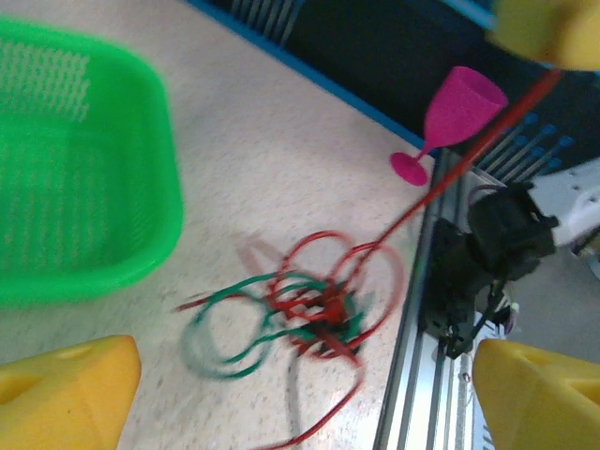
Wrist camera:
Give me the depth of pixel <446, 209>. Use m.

0.585 metres from the camera.

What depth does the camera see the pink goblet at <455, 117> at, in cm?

Estimated at 50.5 centimetres.

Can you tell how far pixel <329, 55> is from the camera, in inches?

About 26.6 inches.

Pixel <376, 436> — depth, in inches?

12.9 inches.

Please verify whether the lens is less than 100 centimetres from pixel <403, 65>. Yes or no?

yes

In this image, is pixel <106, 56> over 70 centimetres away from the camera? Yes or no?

no

